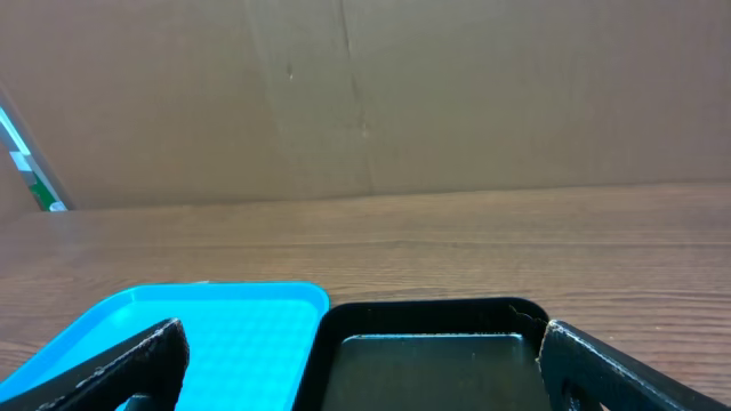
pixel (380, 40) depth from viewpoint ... 54cm
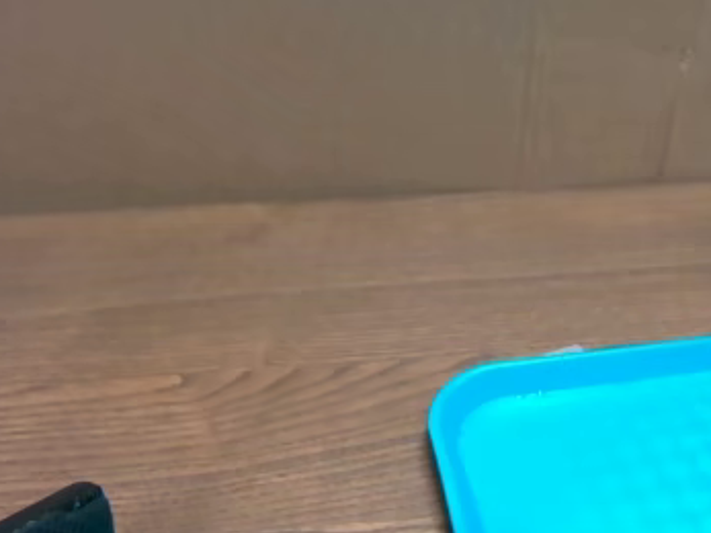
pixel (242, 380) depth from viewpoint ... 39cm
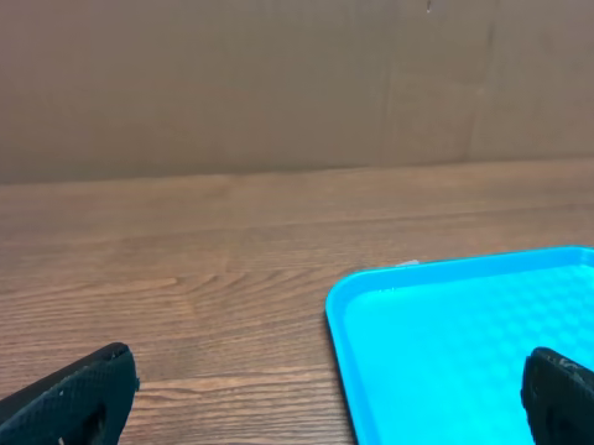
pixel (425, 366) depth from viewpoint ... 29cm
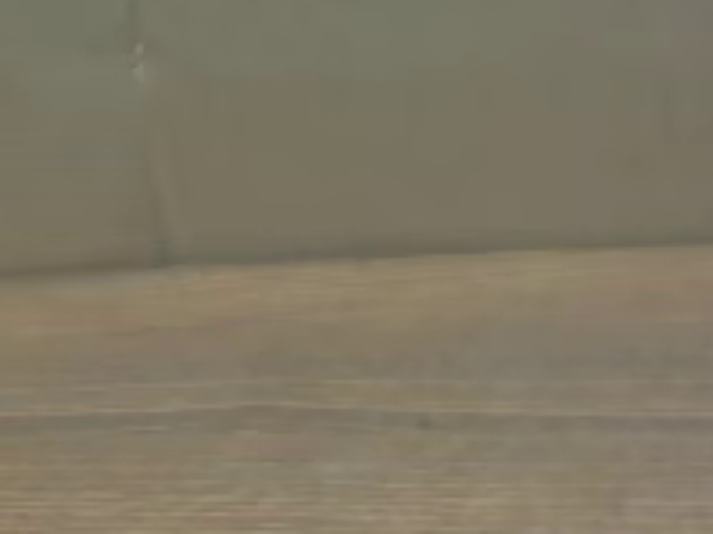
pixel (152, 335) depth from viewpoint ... 57cm
